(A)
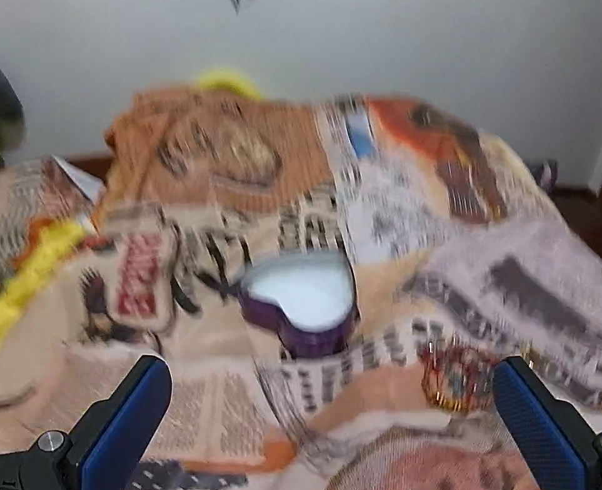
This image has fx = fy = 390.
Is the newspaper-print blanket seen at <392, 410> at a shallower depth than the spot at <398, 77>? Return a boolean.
true
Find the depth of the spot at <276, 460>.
~20.9 centimeters
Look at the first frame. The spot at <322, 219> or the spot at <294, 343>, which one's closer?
the spot at <294, 343>
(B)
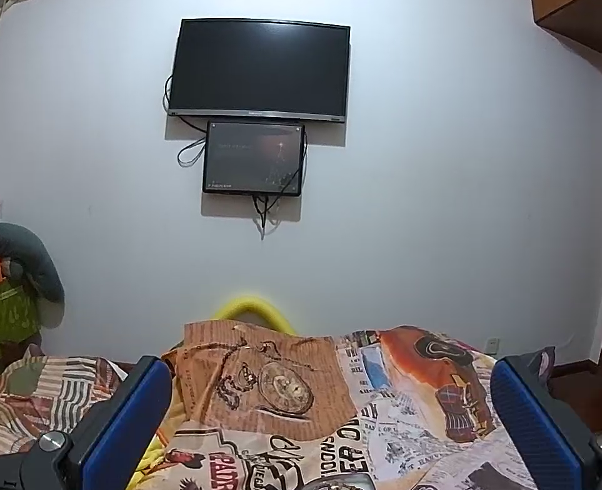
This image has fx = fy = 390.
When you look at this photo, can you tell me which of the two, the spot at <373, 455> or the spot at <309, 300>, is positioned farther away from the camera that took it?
the spot at <309, 300>
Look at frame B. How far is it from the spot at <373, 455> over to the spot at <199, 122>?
~140.3 centimeters
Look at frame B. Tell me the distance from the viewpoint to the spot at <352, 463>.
~49.6 centimeters
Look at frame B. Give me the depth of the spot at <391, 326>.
~169.3 centimeters
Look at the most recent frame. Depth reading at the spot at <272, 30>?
~141.3 centimeters
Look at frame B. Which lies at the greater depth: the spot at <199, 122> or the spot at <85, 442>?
the spot at <199, 122>
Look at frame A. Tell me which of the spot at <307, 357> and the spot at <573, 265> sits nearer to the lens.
the spot at <307, 357>
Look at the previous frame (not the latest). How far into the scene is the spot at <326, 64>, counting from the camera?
~134.6 centimeters
